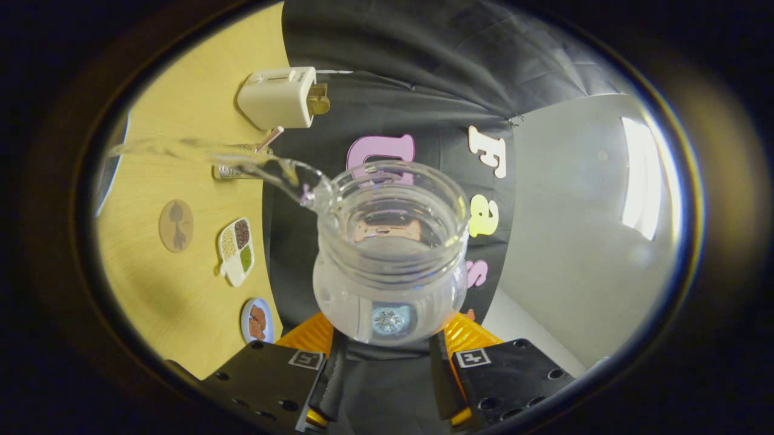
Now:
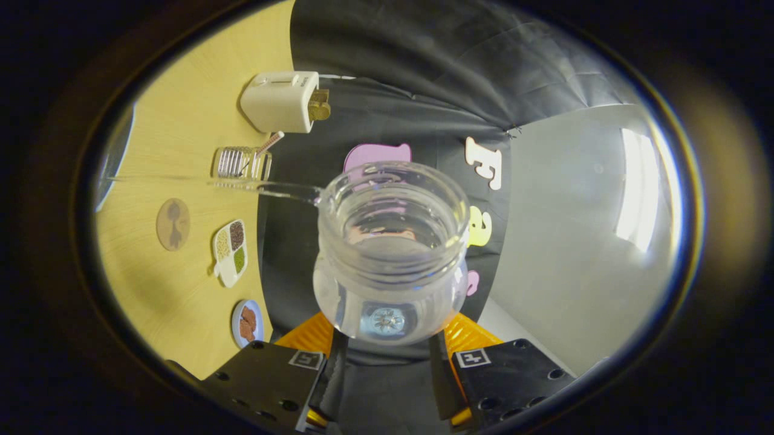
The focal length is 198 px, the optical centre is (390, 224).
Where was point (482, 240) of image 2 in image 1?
[490, 228]
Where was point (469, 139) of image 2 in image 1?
[472, 128]
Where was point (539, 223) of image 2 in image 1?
[545, 211]
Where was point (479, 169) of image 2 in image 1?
[483, 157]
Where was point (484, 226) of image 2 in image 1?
[490, 214]
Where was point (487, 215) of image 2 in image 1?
[494, 204]
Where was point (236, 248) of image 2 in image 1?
[242, 246]
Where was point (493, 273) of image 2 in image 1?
[501, 262]
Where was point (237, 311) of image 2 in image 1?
[246, 310]
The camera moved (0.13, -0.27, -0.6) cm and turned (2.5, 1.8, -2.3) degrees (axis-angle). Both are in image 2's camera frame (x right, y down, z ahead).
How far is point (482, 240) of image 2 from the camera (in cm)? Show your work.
Same point in image 1: (490, 228)
Lens distortion: too large to triangulate
Depth by eye ≈ 101.9 cm
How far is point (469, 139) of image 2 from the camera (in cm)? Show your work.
Same point in image 1: (472, 128)
Lens distortion: too large to triangulate
Depth by eye ≈ 100.7 cm
